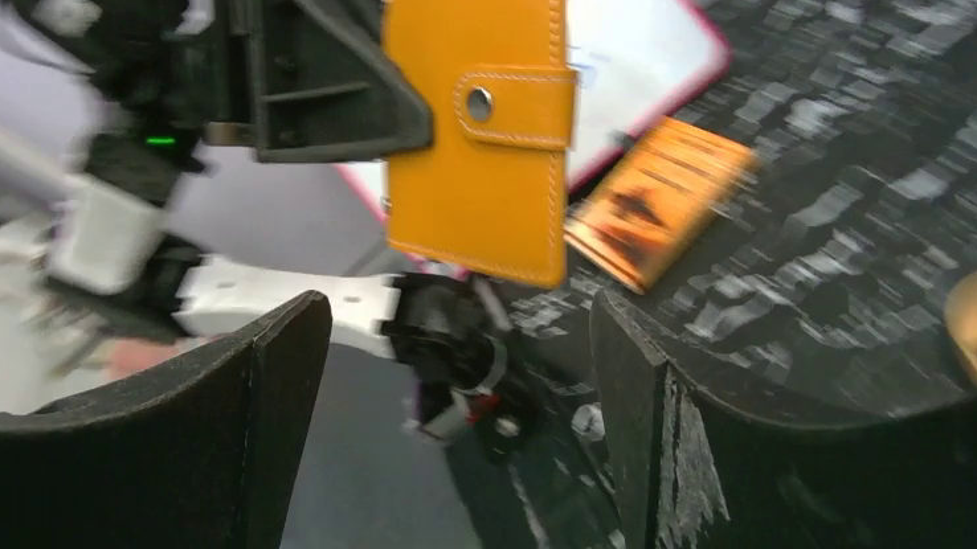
If this image were projected onto a see-through screen, is the orange booklet on the left or right for viewers behind the screen? Answer: Left.
Sweeping your eyes across from the left edge, would the orange booklet be seen before or after the midpoint? Answer: After.
A scanner reads this picture one horizontal line at a time, beginning with the bottom line. Which of the orange booklet or the wallet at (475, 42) does it reach first? Answer: The orange booklet.
In a y-up frame laid over the photo, is the y component of the offset vector from the wallet toward the orange booklet negative or positive? Answer: Negative.
